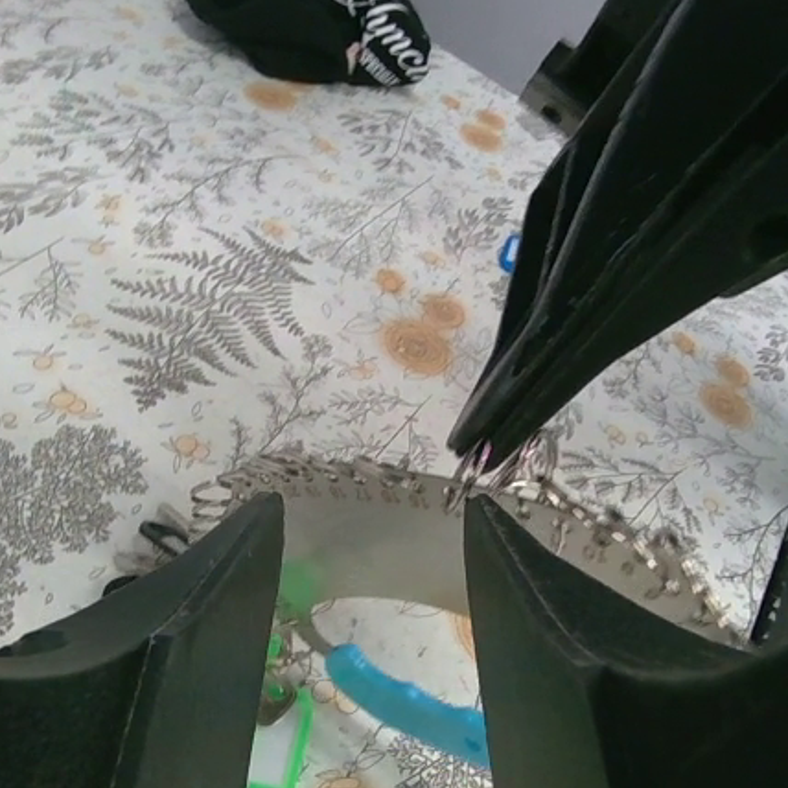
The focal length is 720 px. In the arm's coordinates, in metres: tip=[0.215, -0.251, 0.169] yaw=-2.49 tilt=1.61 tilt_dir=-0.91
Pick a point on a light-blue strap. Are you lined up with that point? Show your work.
Light-blue strap: at (405, 707)
Spot straight below the gripper: (246, 742)
Gap right in the picture ≈ 0.047 m
Gap up in the picture ≈ 0.002 m
Picture right, in the arm's axes = (cos(yaw), sin(yaw)) = (cos(-2.49), sin(-2.49)) = (-0.795, -0.606)
Picture up, in the arm's axes = (-sin(yaw), cos(yaw)) = (0.606, -0.795)
Move = gap right × picture right + gap up × picture up = 0.047 × (-0.795, -0.606) + 0.002 × (0.606, -0.795) = (-0.036, -0.030) m
New position = tip + move = (0.215, -0.251) + (-0.036, -0.030) = (0.179, -0.281) m
Distance to move = √((-0.036)² + (-0.030)²) = 0.047 m
Lined up (within 0.02 m)? 0.047 ≥ 0.02, so no
